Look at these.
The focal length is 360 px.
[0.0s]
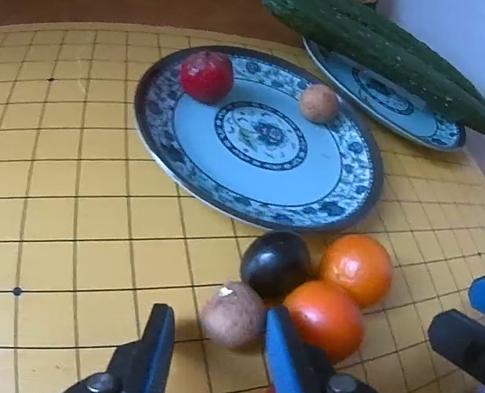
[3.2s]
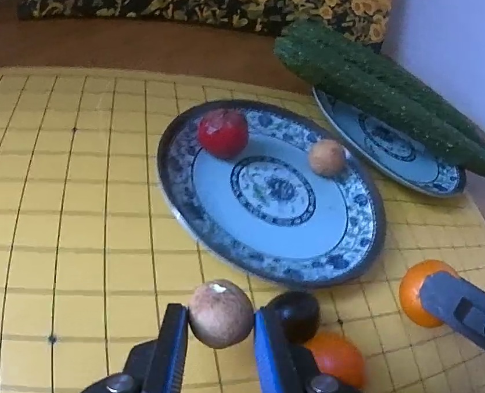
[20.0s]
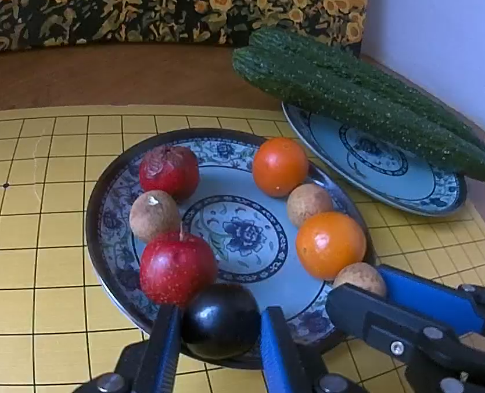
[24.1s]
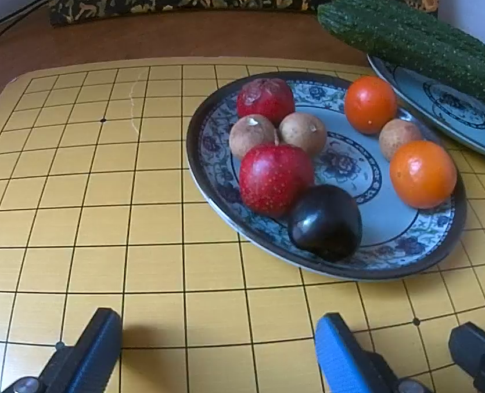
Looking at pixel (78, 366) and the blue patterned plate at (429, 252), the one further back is the blue patterned plate at (429, 252).
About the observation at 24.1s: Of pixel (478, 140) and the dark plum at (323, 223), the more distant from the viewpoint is pixel (478, 140).
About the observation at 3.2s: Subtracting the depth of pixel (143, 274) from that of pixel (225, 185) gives 4.8 cm.
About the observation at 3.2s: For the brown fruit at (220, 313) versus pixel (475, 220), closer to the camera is the brown fruit at (220, 313).
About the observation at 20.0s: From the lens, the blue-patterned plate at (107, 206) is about 16.3 cm away.
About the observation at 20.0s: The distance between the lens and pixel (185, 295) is 12.8 cm.
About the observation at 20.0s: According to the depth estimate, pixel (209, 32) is 36.4 cm from the camera.
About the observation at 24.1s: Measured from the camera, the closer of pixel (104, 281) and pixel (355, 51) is pixel (104, 281).
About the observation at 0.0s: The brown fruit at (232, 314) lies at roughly 11.7 cm from the camera.
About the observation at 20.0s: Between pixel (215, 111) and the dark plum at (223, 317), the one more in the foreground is the dark plum at (223, 317).
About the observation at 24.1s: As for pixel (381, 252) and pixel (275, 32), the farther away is pixel (275, 32).
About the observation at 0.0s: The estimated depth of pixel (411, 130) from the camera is 27.4 cm.
